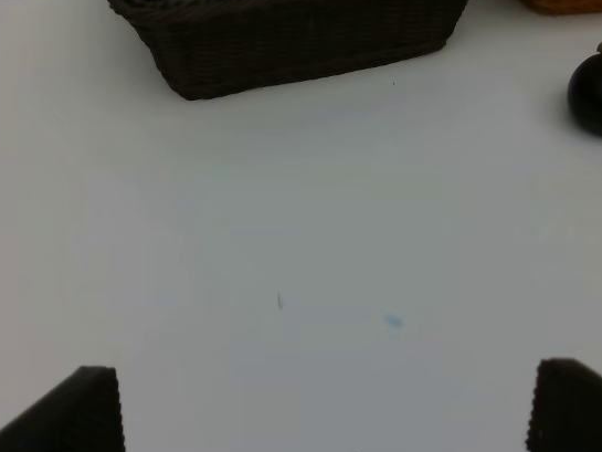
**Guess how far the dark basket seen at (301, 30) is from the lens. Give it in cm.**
It's about 48.1 centimeters away.

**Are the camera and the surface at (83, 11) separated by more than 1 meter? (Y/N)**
N

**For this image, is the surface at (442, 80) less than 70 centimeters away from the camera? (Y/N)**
Y

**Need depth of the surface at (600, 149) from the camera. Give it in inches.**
Close to 19.5 inches.

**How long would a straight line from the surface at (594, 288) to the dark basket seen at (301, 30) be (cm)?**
Roughly 26.4 centimeters.

